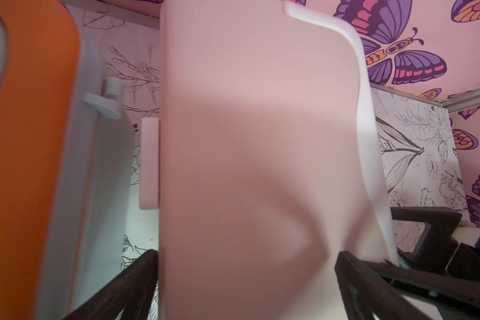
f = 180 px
Is the blue-grey kit at (36, 140) further left than the gripper is? Return a boolean.
Answer: True
Compute the up-down displacement of the blue-grey kit at (36, 140) from the gripper's pointing axis in the gripper's frame.
Answer: Up: 6.3 centimetres
